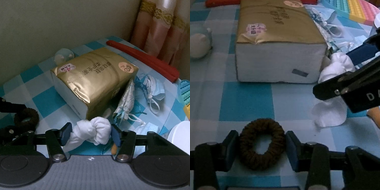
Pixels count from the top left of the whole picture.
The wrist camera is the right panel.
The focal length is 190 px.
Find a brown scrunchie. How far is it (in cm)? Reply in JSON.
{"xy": [264, 162], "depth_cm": 14.0}
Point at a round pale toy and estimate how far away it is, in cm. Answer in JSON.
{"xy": [196, 41], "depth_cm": 22.2}
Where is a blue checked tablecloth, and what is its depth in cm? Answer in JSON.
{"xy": [203, 102], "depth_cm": 19.9}
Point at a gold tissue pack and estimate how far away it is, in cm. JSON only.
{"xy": [277, 39], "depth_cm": 18.2}
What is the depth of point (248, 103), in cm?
20.1
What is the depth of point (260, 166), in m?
0.140
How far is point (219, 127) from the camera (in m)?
0.178
